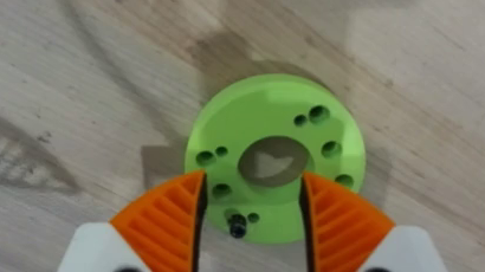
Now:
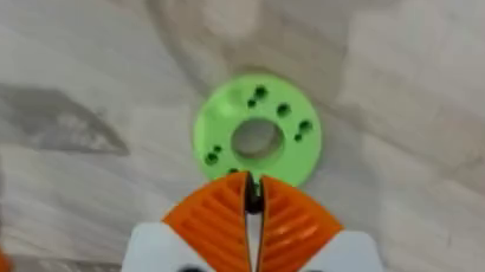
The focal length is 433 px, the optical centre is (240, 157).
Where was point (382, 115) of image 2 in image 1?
[423, 169]
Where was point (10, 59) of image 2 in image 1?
out of view
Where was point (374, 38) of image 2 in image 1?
[429, 70]
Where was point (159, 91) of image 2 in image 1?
[126, 115]
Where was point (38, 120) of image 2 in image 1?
out of view
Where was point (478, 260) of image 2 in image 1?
out of view
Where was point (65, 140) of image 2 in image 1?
out of view
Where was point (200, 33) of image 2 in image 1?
[191, 41]
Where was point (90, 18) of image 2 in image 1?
[30, 3]
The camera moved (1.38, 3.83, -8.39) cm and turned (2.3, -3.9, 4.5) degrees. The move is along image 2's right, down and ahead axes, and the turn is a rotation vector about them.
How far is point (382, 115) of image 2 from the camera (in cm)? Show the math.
In image 1: (423, 169)
Lens distortion: small
Without the rotation = (423, 169) rotated by (-2.3, 3.9, -4.5) degrees = (460, 171)
Shift in x = 460 − 382 = 78 px
Pixels from centre = 460 − 240 = 220 px
Depth = (focal length × move right − pixels from centre × move ahead) ÷ shift = (433 × 1.38 − 220 × (-8.39)) ÷ 78 = (597.54 − (-1845.8)) ÷ 78 = 2443.34 ÷ 78 = 31.3 cm
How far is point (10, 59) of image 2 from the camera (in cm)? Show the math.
In image 1: out of view, so can't triangulate
Depth ≈ 29.8 cm
